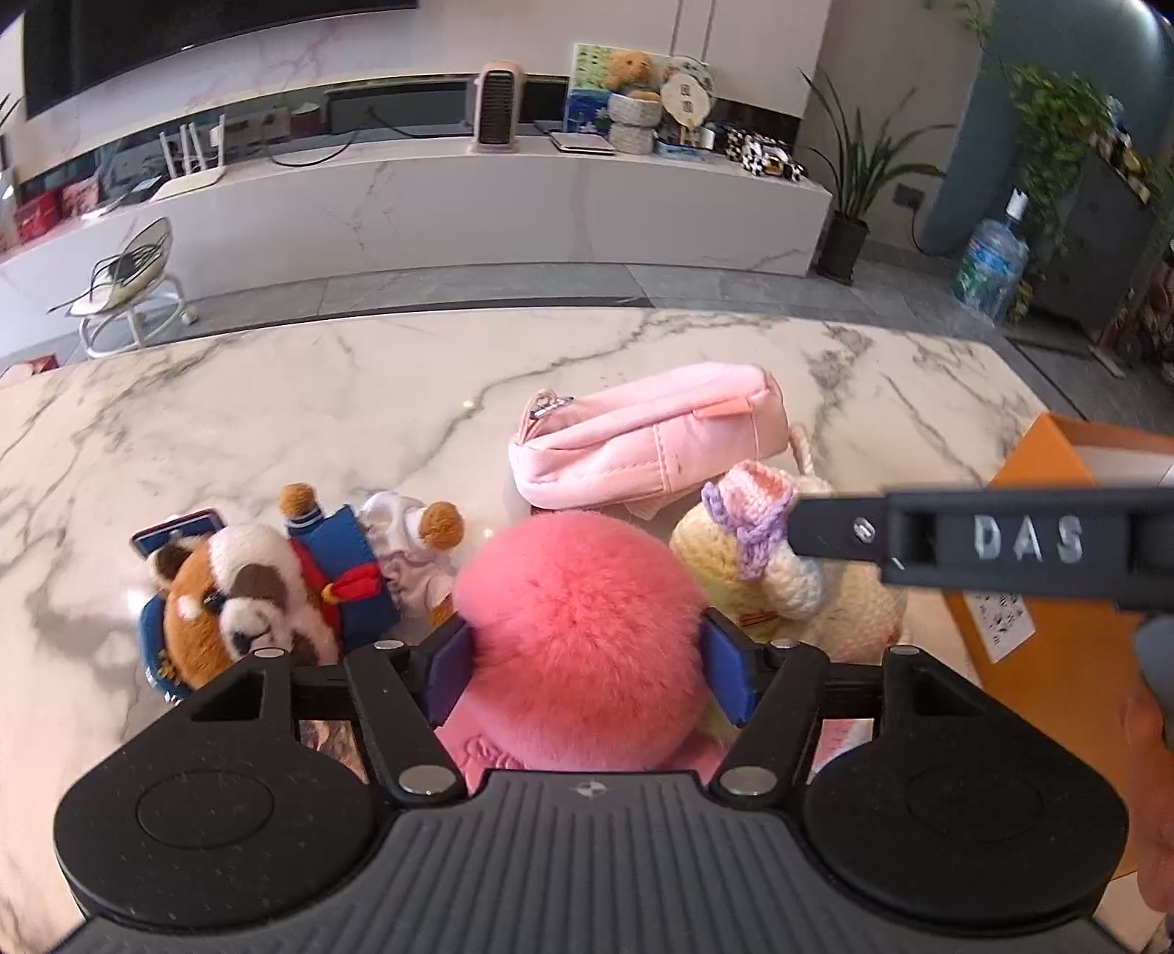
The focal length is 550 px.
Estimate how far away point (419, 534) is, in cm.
17.6
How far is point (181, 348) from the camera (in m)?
0.325
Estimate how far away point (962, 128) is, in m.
1.413
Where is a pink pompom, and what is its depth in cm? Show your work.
Location: (580, 610)
Endpoints: (475, 641), (697, 641)
Apparent size = 697 − 475 = 222 px
Physical size ≈ 5.4 cm
Depth = focal length × physical size ÷ apparent size = 550 × 5.4 ÷ 222 = 13.4 cm
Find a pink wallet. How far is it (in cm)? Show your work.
Location: (646, 442)
Endpoints: (512, 468), (786, 422)
Apparent size = √((786 − 512)² + (468 − 422)²) = 278 px
Physical size ≈ 11.7 cm
Depth = focal length × physical size ÷ apparent size = 550 × 11.7 ÷ 278 = 23.1 cm
